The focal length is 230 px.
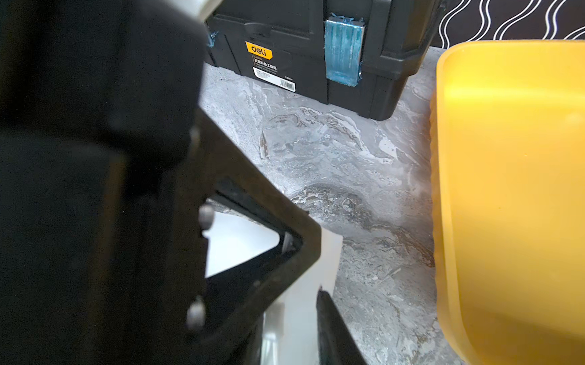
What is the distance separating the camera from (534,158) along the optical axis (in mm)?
289

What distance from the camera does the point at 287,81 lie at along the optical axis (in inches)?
14.66

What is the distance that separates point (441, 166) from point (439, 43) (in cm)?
32.5

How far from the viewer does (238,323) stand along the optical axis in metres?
0.067

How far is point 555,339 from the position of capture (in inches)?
8.41

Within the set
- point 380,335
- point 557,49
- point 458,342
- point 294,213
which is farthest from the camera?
point 557,49

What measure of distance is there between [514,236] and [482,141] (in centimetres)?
12.3

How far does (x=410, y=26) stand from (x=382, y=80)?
0.201 ft

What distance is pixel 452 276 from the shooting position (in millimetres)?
185

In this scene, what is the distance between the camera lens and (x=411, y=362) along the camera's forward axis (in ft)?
0.730

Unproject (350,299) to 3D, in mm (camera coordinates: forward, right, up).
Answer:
(252, 64, -120)

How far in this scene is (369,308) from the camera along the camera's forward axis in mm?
246

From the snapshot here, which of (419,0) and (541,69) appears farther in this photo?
(541,69)

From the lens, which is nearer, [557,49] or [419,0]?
[419,0]

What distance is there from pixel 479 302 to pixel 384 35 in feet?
0.900

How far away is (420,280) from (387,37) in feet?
0.810

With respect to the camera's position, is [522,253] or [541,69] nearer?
[522,253]

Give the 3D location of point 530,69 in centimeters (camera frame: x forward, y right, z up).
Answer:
(29.0, 31.0, 13.7)

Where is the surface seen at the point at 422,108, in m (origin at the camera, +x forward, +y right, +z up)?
(0.347, 0.202, 0.107)

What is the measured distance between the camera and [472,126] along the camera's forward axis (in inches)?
12.62

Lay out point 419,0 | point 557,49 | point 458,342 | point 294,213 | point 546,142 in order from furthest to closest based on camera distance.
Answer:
point 546,142 → point 557,49 → point 419,0 → point 458,342 → point 294,213

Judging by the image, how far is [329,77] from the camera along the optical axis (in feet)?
0.995

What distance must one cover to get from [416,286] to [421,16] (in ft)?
0.853
